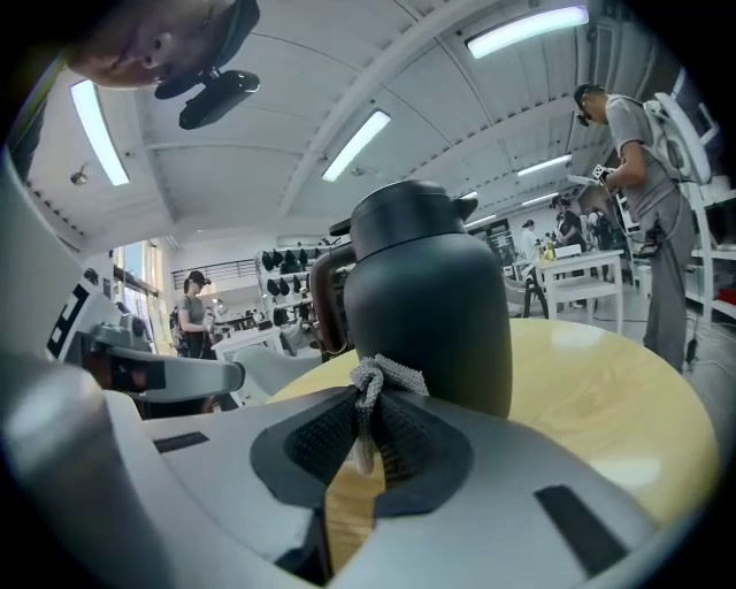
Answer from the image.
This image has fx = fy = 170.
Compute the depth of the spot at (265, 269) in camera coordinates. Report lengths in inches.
roughly 90.9 inches
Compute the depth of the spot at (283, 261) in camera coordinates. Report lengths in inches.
roughly 97.7 inches
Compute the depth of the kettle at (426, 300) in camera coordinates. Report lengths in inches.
roughly 3.6 inches
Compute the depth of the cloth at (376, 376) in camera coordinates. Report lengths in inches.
roughly 3.9 inches
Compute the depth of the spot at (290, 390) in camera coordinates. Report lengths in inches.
roughly 12.1 inches
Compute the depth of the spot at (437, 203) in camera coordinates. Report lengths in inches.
roughly 4.1 inches
